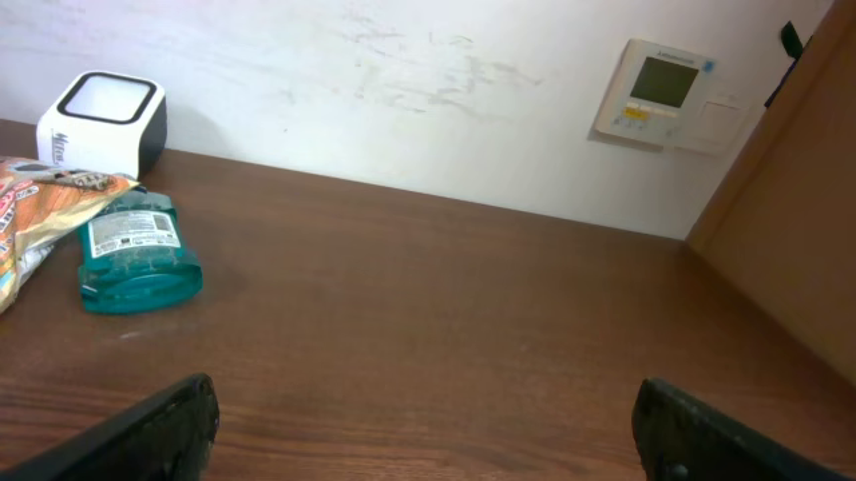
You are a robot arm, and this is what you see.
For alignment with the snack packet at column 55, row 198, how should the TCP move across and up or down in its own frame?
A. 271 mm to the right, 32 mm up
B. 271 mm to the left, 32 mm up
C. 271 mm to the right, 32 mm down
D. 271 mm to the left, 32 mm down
D
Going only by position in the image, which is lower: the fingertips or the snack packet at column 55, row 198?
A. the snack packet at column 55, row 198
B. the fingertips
B
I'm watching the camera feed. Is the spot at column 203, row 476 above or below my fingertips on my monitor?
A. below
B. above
A
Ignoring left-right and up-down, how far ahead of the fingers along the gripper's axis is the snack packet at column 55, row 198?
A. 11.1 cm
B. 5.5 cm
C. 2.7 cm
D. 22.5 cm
D
